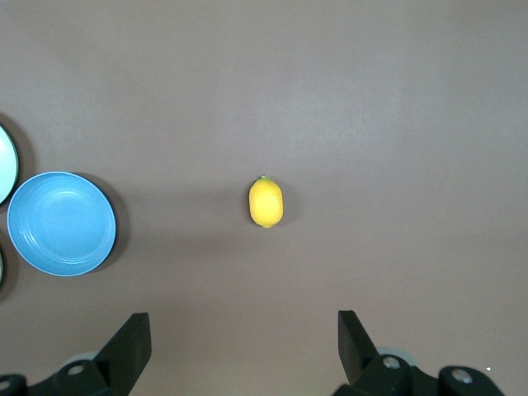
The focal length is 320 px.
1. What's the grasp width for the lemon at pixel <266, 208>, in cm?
5.7
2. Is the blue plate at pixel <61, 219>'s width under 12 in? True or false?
True
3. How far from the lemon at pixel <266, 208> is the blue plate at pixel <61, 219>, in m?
0.394
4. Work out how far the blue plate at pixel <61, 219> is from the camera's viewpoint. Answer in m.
0.601
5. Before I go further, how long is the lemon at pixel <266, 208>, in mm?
88
